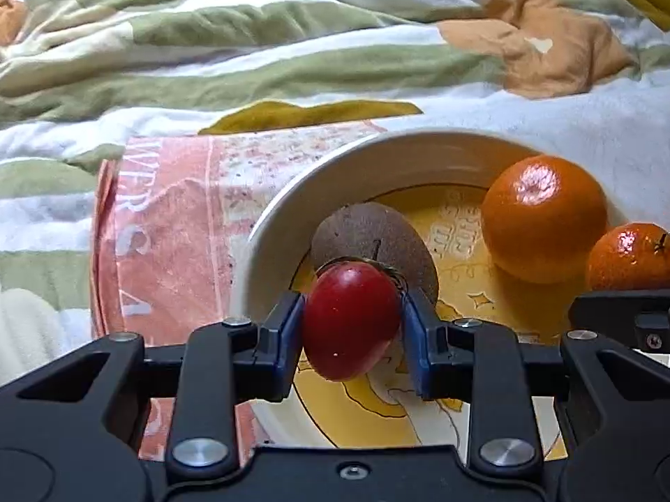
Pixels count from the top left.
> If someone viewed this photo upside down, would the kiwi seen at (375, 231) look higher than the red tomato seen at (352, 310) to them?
no
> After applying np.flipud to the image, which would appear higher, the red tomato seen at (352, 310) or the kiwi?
the red tomato
